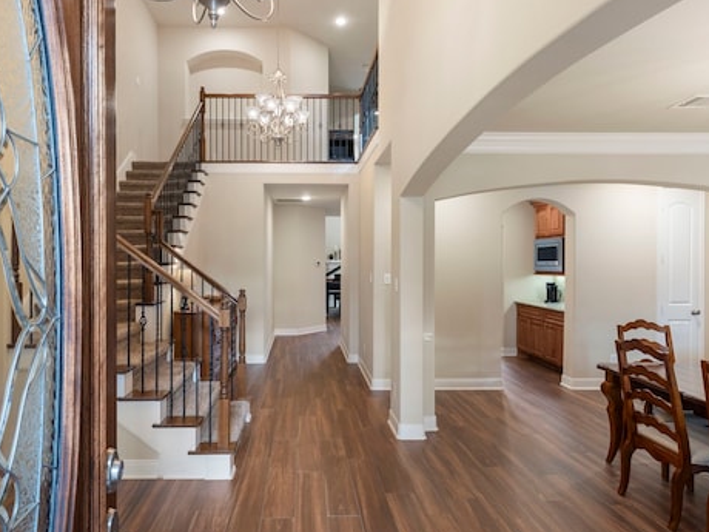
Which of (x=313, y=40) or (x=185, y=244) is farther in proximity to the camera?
(x=313, y=40)

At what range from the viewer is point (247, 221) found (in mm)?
6444

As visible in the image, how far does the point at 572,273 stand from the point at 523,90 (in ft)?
13.6

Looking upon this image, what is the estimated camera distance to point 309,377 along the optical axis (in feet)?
18.4

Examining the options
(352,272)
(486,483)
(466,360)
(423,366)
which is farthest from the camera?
(352,272)

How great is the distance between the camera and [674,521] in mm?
2594

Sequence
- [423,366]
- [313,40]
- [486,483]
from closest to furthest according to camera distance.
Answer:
1. [486,483]
2. [423,366]
3. [313,40]

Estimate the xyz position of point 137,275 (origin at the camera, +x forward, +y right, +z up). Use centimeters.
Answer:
(433, -227, -10)

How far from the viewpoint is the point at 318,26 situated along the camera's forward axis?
25.7 feet

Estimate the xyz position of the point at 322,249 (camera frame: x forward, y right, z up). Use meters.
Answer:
(9.28, -0.71, 0.36)

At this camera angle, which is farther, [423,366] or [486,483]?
[423,366]

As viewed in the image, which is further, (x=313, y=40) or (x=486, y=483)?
(x=313, y=40)

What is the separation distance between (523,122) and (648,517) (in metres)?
2.87

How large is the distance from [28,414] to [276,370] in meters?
5.49

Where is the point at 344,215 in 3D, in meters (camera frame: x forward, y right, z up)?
(7.19, -0.19, 0.84)

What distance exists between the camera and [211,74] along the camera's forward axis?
8278 millimetres

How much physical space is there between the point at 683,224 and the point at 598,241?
110cm

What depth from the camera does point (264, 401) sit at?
4.56 m

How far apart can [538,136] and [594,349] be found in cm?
280

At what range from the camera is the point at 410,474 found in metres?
3.13

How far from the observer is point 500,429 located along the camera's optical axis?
13.4ft

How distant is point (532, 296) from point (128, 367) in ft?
20.3

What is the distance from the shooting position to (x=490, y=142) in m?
4.14
